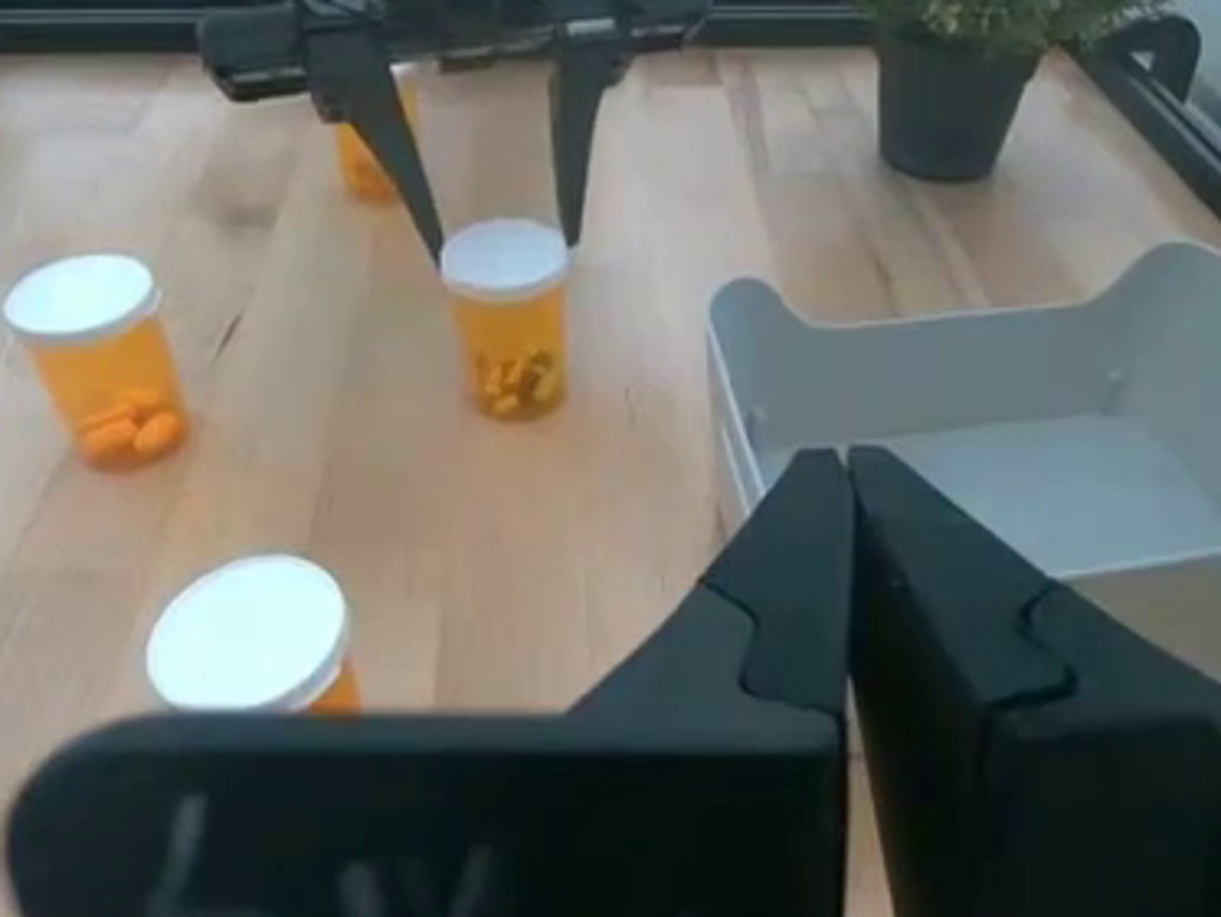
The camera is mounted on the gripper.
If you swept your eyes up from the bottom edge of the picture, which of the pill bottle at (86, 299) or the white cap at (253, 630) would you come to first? the white cap
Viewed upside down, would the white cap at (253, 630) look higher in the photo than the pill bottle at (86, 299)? yes
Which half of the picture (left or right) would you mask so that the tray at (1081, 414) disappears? right
